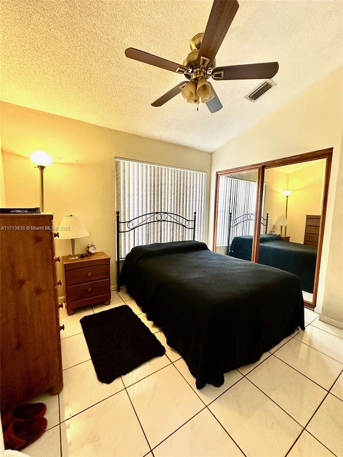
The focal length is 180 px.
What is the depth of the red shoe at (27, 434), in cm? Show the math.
Opposite edges: (2, 427), (46, 427)
Actual size across the view ≈ 25.7 cm
Apparent size = 46 - 2 = 44 px
Distance = focal length · actual size / apparent size = 180 · 25.7 / 44 = 105.1 cm
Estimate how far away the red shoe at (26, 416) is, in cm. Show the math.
Opposite edges: (2, 417), (46, 412)
Actual size across the view ≈ 28.2 cm
Apparent size = √((46 - 2)² + (417 - 412)²) = 44 px
Distance = focal length · actual size / apparent size = 180 · 28.2 / 44 = 115.4 cm
